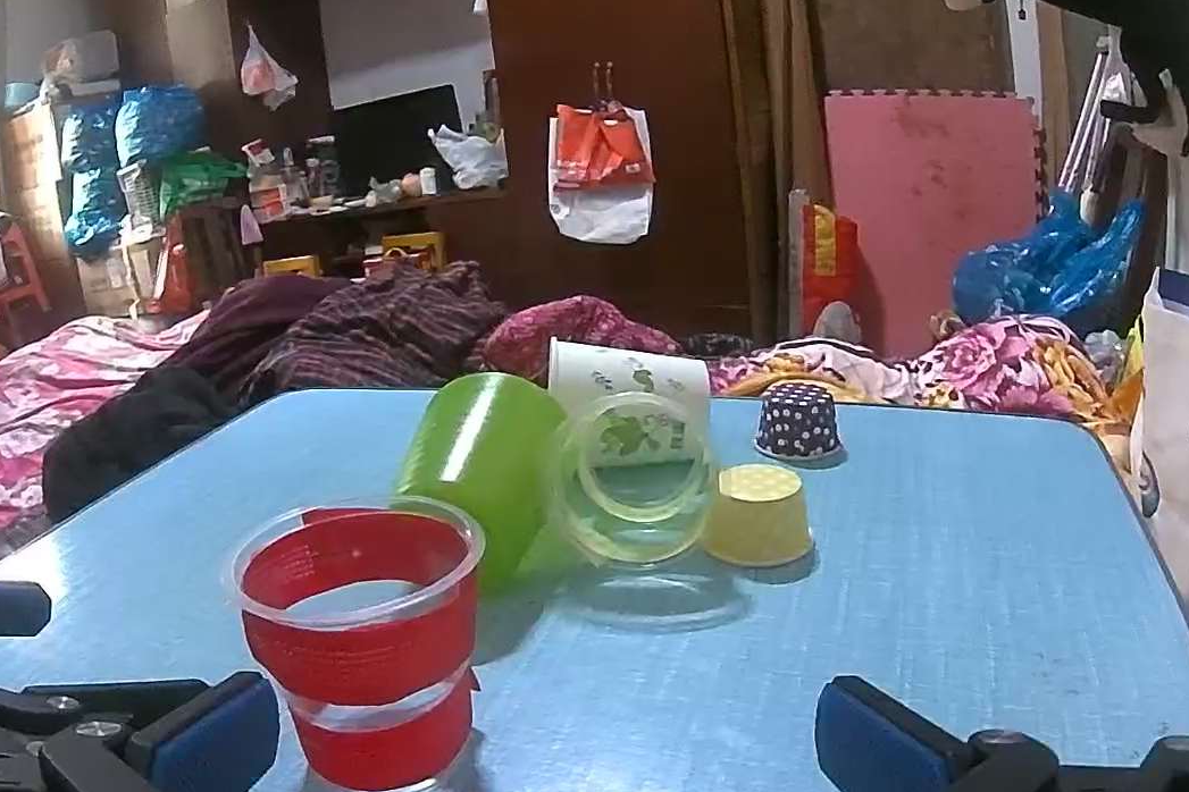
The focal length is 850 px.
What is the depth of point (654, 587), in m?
0.345
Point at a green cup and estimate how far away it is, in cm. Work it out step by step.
Location: (479, 454)
Edge pixels: (411, 442), (544, 503)
Span in pixels = √((544 − 411)² + (503 − 442)²) = 146 px
Actual span ≈ 6.1 cm
Distance = focal length × actual span ÷ span in pixels = 850 × 6.1 ÷ 146 = 35.5 cm
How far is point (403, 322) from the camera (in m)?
1.472
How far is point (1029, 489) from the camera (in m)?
0.381
